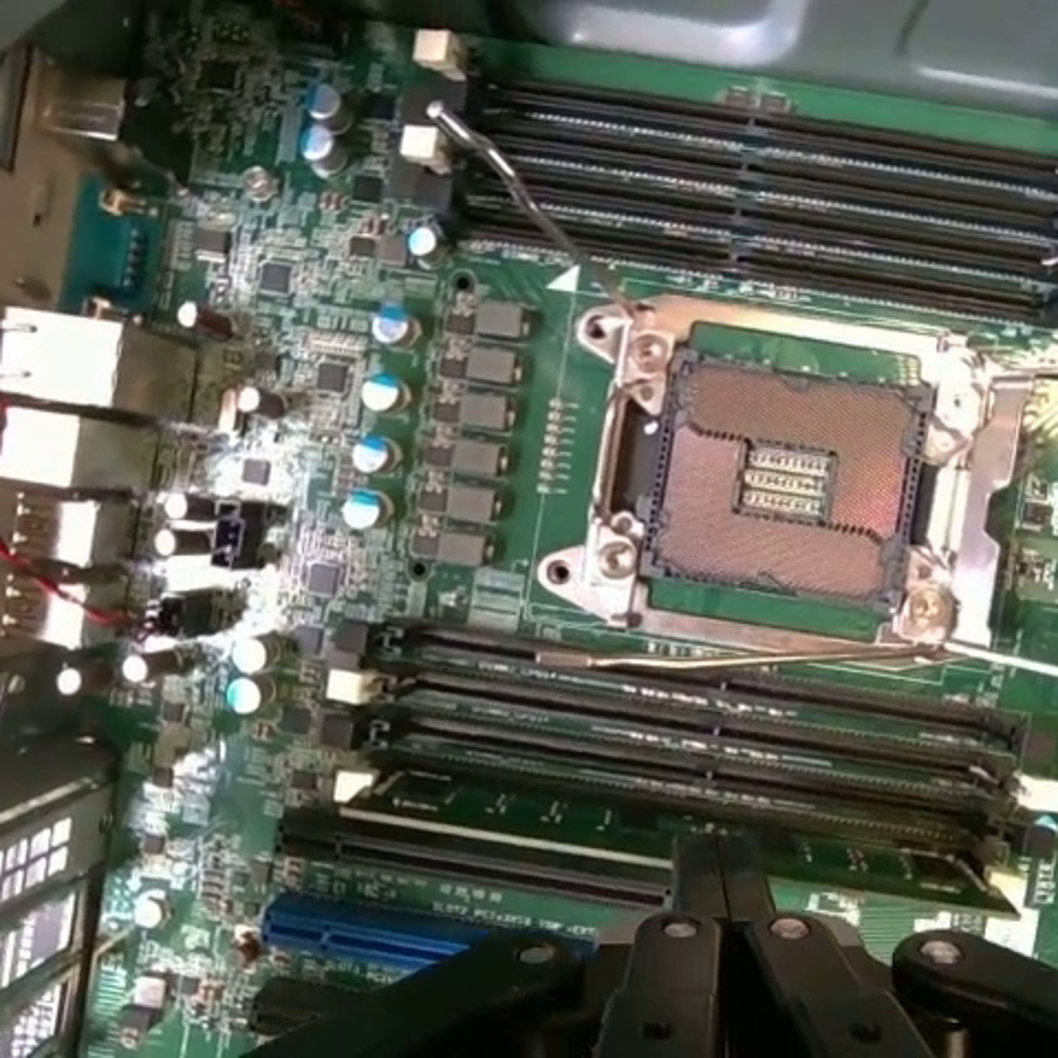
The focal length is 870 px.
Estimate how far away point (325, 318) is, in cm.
20.0
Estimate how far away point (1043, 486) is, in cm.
19.7
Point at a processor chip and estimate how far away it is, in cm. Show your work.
Location: (792, 472)
Endpoints: (662, 462), (913, 500)
Span in pixels = √((913 − 662)² + (500 − 462)²) = 254 px
True span ≈ 5.7 cm
Distance = focal length × true span / span in pixels = 870 × 5.7 / 254 = 19.5 cm
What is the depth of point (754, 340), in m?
0.198
